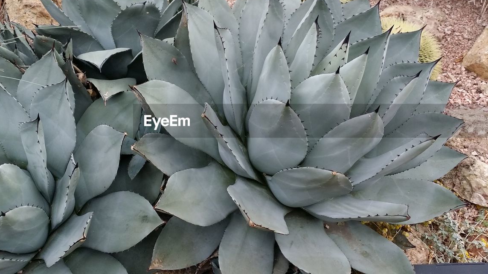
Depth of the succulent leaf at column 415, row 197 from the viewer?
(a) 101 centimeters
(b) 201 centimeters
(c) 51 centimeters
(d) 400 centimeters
a
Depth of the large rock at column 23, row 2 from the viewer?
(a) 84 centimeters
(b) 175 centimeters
b
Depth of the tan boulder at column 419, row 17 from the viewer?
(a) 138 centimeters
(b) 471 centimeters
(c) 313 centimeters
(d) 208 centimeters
d
